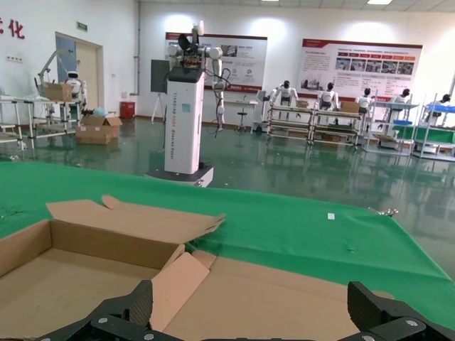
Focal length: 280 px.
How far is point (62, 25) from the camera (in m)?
5.30
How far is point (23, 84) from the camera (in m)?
4.84
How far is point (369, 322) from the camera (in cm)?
12.8
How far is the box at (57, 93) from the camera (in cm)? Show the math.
Real size ≈ 28.5 cm
Edge pixels: (57, 101), (58, 84)
Size in the image = √((58 - 57)² + (101 - 84)²) = 17 px
Distance from the camera = focal length · real size / size in the image = 280 · 28.5 / 17 = 469.4 cm
